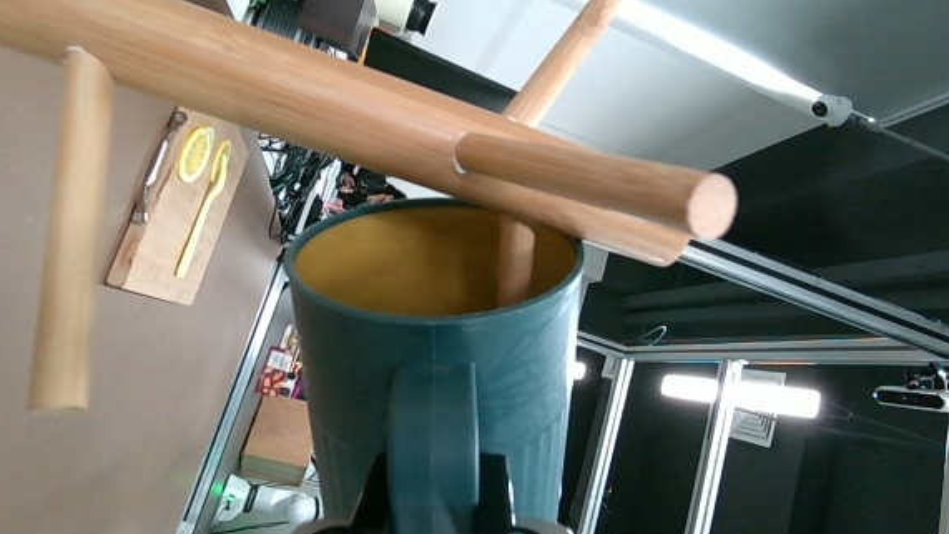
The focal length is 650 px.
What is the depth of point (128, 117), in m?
0.529
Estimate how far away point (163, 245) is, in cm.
69.0
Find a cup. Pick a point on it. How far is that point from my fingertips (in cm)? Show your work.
Where the fingertips would meet: at (440, 490), depth ~ 16.4 cm
Cup: at (429, 376), depth ~ 14.0 cm
Ahead = object depth - fingertip depth = 14.0 - 16.4 = -2.4 cm
Right of the fingertips ~ -0.1 cm
Down from the fingertips ~ -3.4 cm
Total distance = sqrt(ahead**2 + right**2 + down**2) = sqrt((-2.4)**2 + (-0.1)**2 + (-3.4)**2) = 4.2 cm
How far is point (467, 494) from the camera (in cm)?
13.1
